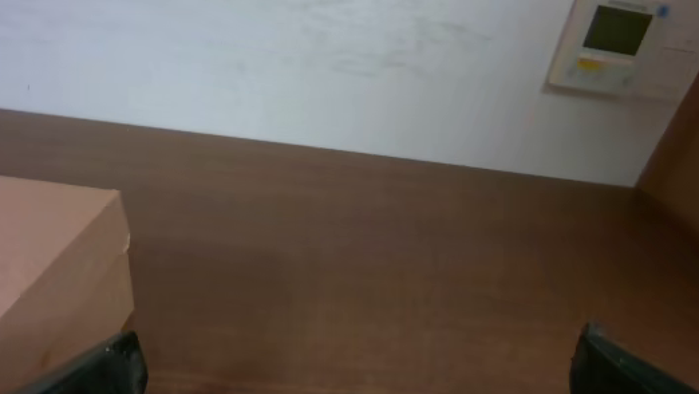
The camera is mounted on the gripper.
Q: Depth estimate for the surface at 421,257, please. A rough figure will do.
A: 17 inches
Q: Depth estimate for the surface at 389,243, please. A rough figure will do.
A: 17 inches
Q: Depth estimate for the surface at 632,86, please. A rough figure will do.
A: 24 inches
Q: Depth estimate for the surface at 611,7, please. A rough figure will do.
A: 21 inches
Q: Depth estimate for the surface at 644,19, please. A rough figure will do.
A: 22 inches
Q: Depth estimate for the surface at 277,73, please. A rough figure will do.
A: 23 inches
Q: In this picture, how far from the camera is the surface at 204,389? A rough figure will do.
A: 11 inches
Q: What's the distance between the surface at 389,243 and the surface at 632,86? A rough figure will do.
A: 18 inches
